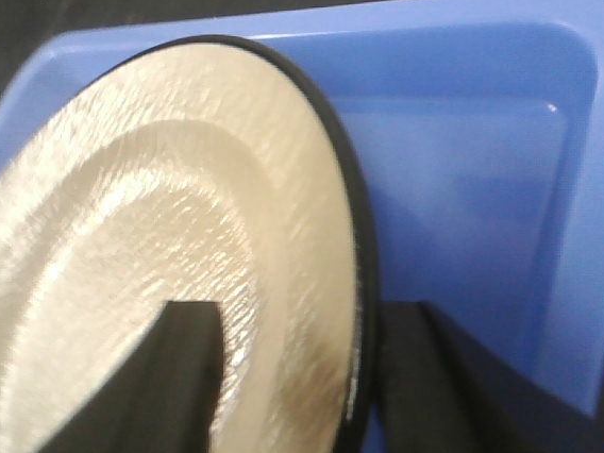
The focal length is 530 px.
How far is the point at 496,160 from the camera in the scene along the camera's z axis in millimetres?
195

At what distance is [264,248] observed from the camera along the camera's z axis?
0.14 meters

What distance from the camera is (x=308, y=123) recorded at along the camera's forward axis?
128 mm

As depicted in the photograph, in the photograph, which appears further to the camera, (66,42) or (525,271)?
(66,42)

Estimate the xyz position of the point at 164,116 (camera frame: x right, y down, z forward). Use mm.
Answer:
(-45, -36, 172)

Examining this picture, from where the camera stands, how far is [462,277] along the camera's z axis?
18.8 centimetres

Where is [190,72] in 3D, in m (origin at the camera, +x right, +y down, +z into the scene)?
(-0.034, -0.048, 0.162)

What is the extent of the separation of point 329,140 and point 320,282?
0.03 meters

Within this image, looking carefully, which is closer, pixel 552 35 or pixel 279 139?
pixel 279 139

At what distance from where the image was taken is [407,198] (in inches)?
8.15

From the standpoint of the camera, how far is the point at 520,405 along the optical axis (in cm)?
7.7

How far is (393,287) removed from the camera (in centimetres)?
19.9

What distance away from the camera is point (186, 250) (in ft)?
0.54

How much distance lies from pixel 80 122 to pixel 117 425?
160 millimetres

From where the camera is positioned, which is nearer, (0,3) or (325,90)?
(325,90)

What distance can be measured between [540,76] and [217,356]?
0.478 ft

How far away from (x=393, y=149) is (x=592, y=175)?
85 mm

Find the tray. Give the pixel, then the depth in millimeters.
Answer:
(466, 153), 202 millimeters
